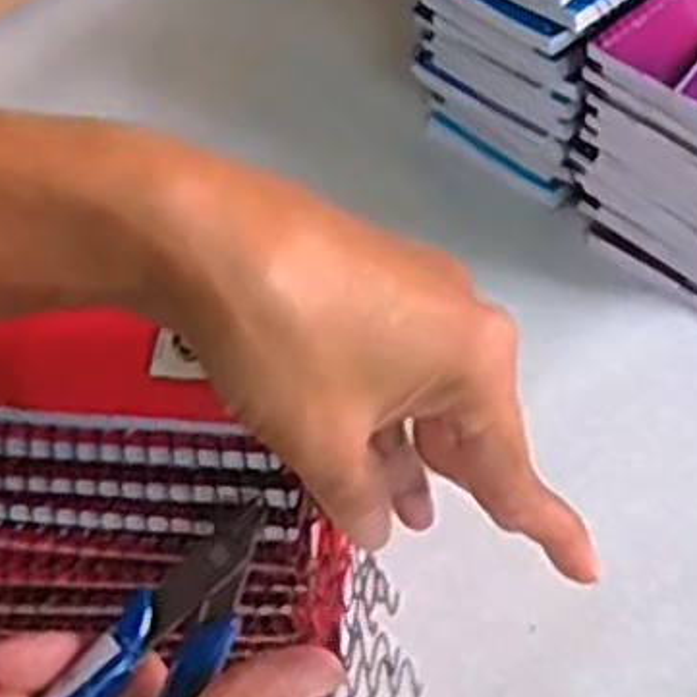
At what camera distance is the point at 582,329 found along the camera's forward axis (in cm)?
55.9

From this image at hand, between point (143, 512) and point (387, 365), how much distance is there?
0.102 metres

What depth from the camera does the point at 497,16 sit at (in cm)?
54.8

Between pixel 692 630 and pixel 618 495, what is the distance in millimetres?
61

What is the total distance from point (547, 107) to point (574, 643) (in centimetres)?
23.5

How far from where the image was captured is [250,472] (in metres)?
0.344

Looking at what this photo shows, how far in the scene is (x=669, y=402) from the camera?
1.747ft

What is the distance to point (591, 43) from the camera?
20.34 inches

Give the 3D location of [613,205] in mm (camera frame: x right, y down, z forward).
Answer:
(118, -64, 566)

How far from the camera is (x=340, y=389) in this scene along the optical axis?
0.936 feet

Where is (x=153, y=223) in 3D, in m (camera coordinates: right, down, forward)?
(-0.040, -0.026, 0.262)

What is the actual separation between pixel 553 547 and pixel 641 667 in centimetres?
13.5

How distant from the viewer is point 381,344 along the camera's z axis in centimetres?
28.5

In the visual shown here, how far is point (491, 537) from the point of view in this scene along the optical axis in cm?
48.1

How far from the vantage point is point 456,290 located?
0.974 ft

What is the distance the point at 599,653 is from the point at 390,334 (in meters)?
0.217

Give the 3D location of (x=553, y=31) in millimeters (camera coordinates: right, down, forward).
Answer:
(85, -132, 527)
